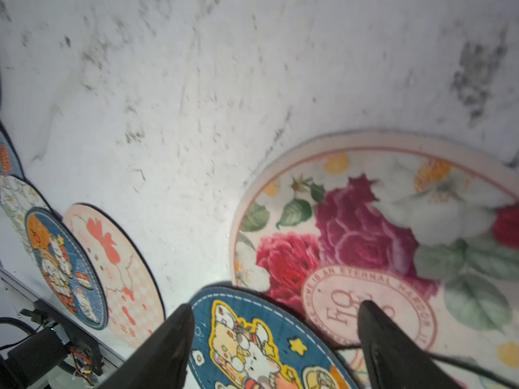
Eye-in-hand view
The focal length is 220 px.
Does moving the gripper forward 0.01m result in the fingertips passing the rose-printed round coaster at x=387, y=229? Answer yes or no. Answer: No.
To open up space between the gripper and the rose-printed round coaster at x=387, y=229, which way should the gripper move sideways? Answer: left
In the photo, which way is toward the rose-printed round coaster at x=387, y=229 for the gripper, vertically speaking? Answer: up
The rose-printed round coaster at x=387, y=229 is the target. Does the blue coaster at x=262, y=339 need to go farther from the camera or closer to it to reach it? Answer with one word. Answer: closer
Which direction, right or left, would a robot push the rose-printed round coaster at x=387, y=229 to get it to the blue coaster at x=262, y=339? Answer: left
